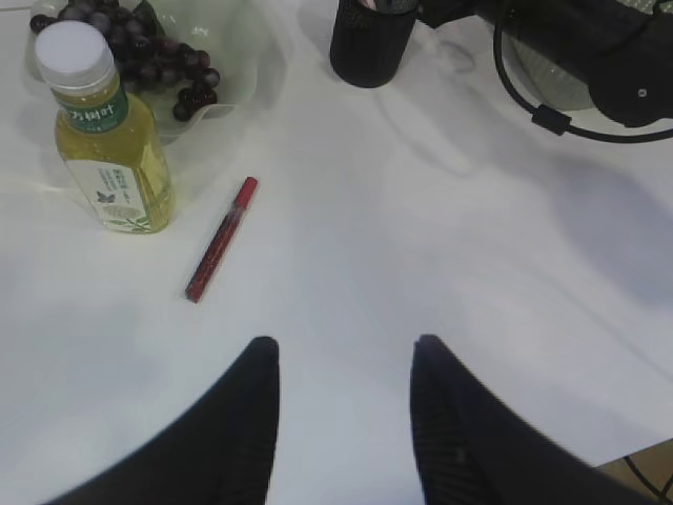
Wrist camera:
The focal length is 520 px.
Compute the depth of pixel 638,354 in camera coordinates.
roughly 49.9 centimetres
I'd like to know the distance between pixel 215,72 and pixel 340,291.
roughly 24.8 centimetres
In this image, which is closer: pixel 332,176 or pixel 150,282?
pixel 150,282
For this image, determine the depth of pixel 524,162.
roughly 56.7 centimetres
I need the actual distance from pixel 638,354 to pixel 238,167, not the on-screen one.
roughly 42.6 centimetres
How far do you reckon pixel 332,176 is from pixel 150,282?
roughly 20.1 centimetres
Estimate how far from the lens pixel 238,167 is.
roughly 51.2 centimetres
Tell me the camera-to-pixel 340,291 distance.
roughly 47.8 centimetres
